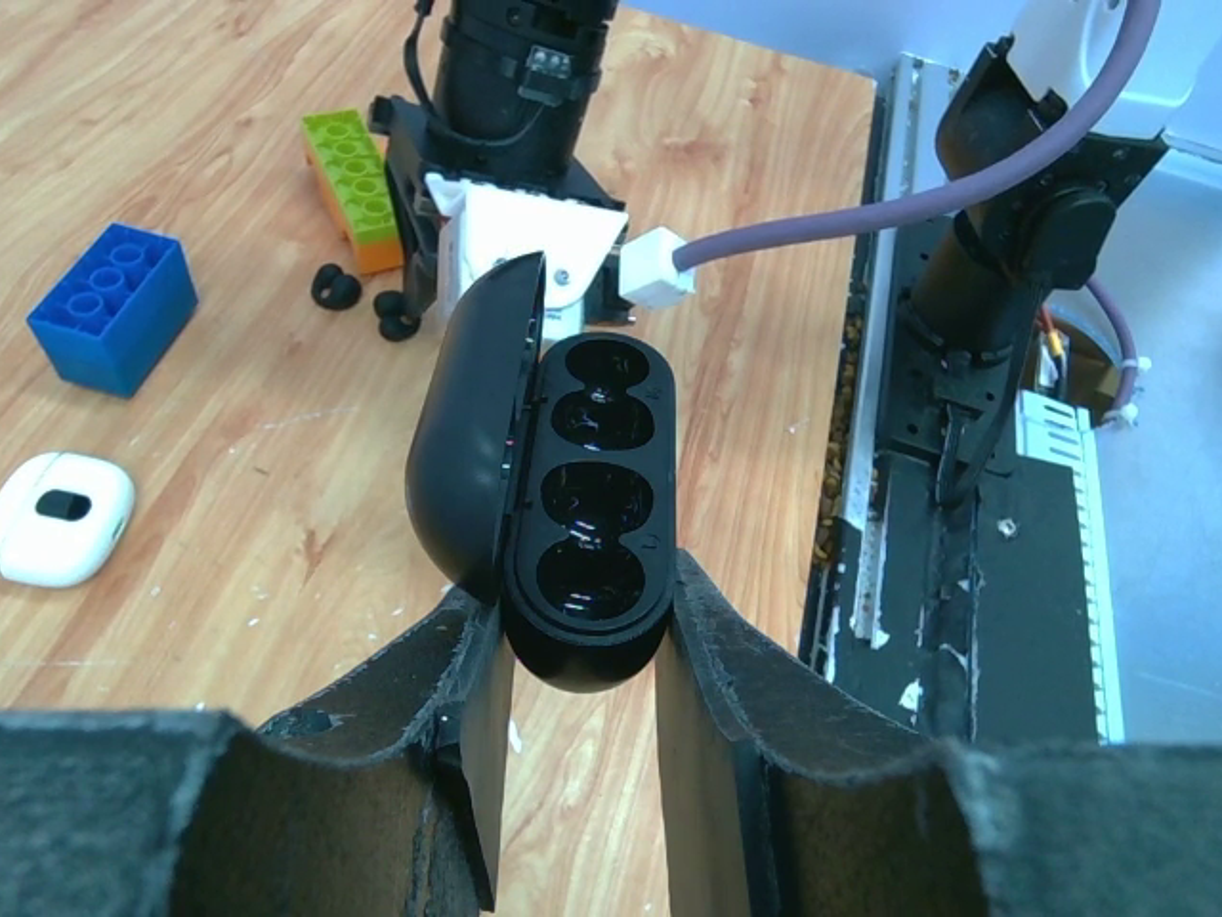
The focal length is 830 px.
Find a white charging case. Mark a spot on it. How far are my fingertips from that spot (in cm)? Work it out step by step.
Where the fingertips would meet: at (589, 563), depth ≈ 14.9 cm
White charging case: at (62, 507), depth ≈ 30.5 cm
Ahead = object depth - fingertip depth = 30.5 - 14.9 = 15.6 cm
Right of the fingertips ≈ -19.8 cm
Down from the fingertips ≈ -0.2 cm
Total distance = sqrt(ahead^2 + right^2 + down^2) = sqrt(15.6^2 + (-19.8)^2 + (-0.2)^2) = 25.2 cm
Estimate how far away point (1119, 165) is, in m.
0.345
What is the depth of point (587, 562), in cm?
11.6
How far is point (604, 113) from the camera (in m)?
0.544
